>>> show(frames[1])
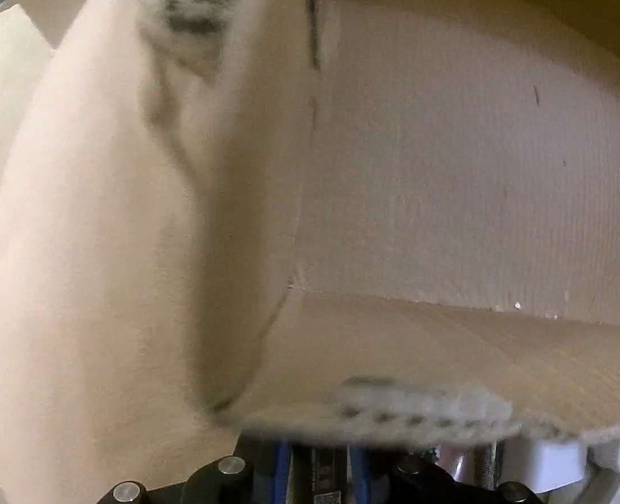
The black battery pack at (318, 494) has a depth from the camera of 3.8 in.
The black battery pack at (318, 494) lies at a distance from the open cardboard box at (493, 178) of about 5.5 in.
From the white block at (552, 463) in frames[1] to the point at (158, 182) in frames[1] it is 7.6 in.
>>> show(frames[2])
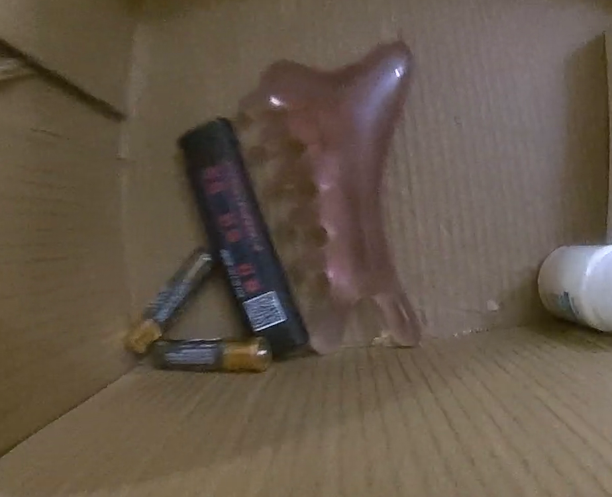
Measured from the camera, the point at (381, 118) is 5.1 in away.
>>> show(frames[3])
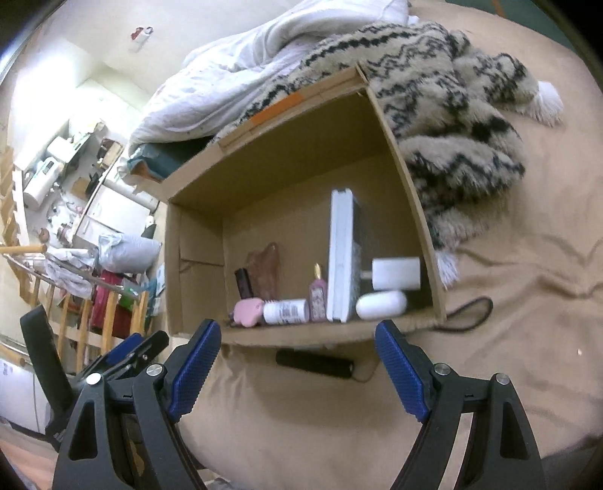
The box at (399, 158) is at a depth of 5.1 in.
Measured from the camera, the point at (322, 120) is 7.3 in away.
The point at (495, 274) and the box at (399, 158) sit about 5.6 in from each other.
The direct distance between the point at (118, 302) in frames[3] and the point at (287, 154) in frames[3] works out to 77.6 in.
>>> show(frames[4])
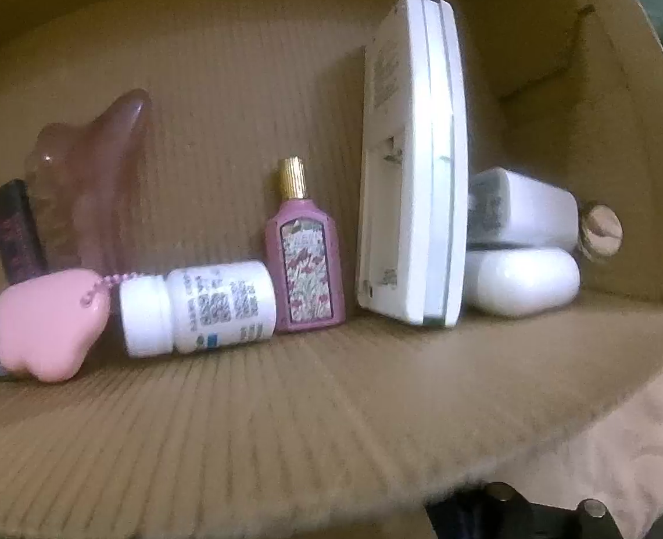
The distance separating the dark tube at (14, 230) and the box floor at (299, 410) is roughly 4.9 in.
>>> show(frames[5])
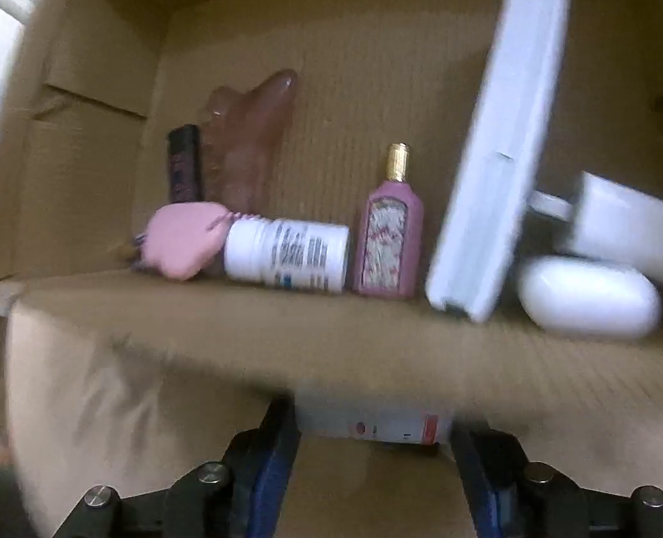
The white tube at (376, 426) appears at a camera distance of 4.2 in.
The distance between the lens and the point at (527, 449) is 4.8 in.
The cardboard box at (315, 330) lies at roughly 4.0 in from the camera.
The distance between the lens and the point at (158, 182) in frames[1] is 5.3 in.
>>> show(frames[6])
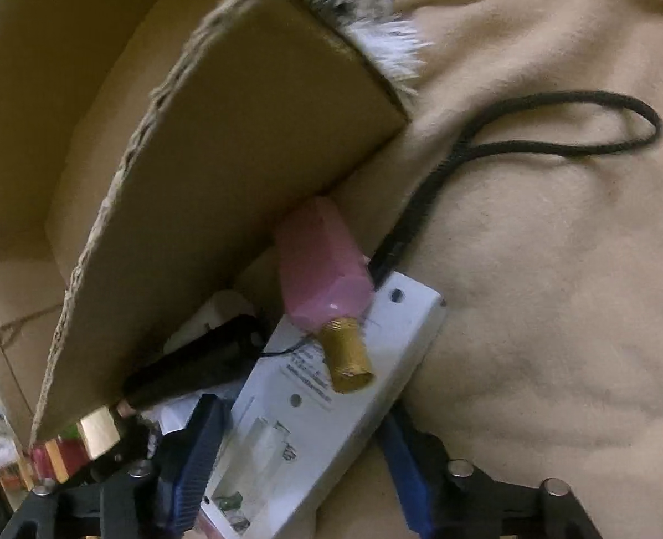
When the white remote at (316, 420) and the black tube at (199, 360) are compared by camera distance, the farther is the black tube.
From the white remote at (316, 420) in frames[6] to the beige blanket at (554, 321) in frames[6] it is 3.1 in.
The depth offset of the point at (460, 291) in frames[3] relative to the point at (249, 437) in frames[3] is -2.2 in.
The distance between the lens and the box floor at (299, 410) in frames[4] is 2.5 in.
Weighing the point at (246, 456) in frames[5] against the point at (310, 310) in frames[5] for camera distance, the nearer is the point at (246, 456) in frames[5].
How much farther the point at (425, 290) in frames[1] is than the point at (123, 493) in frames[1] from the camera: 2.8 in.
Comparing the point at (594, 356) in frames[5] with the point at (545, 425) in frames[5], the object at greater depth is the point at (545, 425) in frames[5].
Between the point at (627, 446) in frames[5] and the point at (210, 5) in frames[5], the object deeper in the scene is the point at (210, 5) in frames[5].
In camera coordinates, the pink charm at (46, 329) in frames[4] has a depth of 3.2 in.
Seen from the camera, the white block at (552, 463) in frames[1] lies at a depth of 3.5 in.
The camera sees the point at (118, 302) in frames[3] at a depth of 57.2 in.
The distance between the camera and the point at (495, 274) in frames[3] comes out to 6.2 in.
